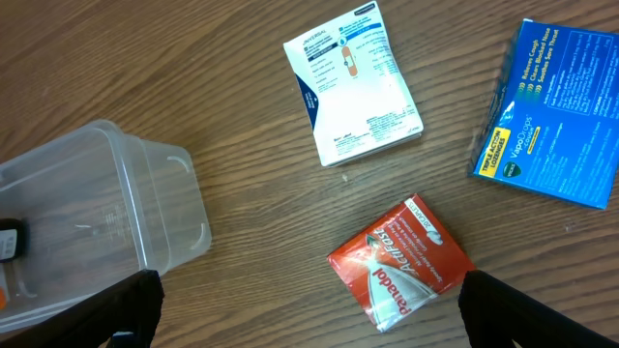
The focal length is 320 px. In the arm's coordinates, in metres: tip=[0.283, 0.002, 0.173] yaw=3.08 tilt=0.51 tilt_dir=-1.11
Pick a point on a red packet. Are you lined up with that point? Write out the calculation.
Red packet: pixel (400, 262)
Spot straight below the gripper: (364, 214)
Offset right in the picture ≈ 0.030 m
Offset up in the picture ≈ -0.030 m
Picture right, in the arm's axes = (cos(yaw), sin(yaw)) = (cos(3.08), sin(3.08)) = (-0.998, 0.062)
Picture up, in the arm's axes = (-sin(yaw), cos(yaw)) = (-0.062, -0.998)
Move = offset right × picture right + offset up × picture up = 0.030 × (-0.998, 0.062) + (-0.030) × (-0.062, -0.998) = (-0.028, 0.032) m
New position = tip + move = (0.283, 0.002) + (-0.028, 0.032) = (0.255, 0.034) m
Length of the move = √((-0.028)² + 0.032²) = 0.043 m
Lined up (within 0.02 m)? 0.043 ≥ 0.02, so no
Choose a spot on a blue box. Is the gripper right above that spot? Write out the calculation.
Blue box: pixel (546, 146)
Spot straight below the gripper: (364, 214)
Offset right in the picture ≈ 0.124 m
Offset up in the picture ≈ 0.054 m
Picture right, in the arm's axes = (cos(yaw), sin(yaw)) = (cos(3.08), sin(3.08)) = (-0.998, 0.062)
Picture up, in the arm's axes = (-sin(yaw), cos(yaw)) = (-0.062, -0.998)
Move = offset right × picture right + offset up × picture up = 0.124 × (-0.998, 0.062) + 0.054 × (-0.062, -0.998) = (-0.127, -0.046) m
New position = tip + move = (0.283, 0.002) + (-0.127, -0.046) = (0.156, -0.044) m
Length of the move = √((-0.127)² + (-0.046)²) = 0.135 m
Lined up (within 0.02 m)? 0.135 ≥ 0.02, so no
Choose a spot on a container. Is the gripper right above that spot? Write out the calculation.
Container: pixel (102, 191)
Spot straight below the gripper: (364, 214)
Offset right in the picture ≈ -0.297 m
Offset up in the picture ≈ 0.014 m
Picture right, in the arm's axes = (cos(yaw), sin(yaw)) = (cos(3.08), sin(3.08)) = (-0.998, 0.062)
Picture up, in the arm's axes = (-sin(yaw), cos(yaw)) = (-0.062, -0.998)
Move = offset right × picture right + offset up × picture up = -0.297 × (-0.998, 0.062) + 0.014 × (-0.062, -0.998) = (0.296, -0.032) m
New position = tip + move = (0.283, 0.002) + (0.296, -0.032) = (0.579, -0.030) m
Length of the move = √(0.296² + (-0.032)²) = 0.298 m
Lined up (within 0.02 m)? 0.298 ≥ 0.02, so no
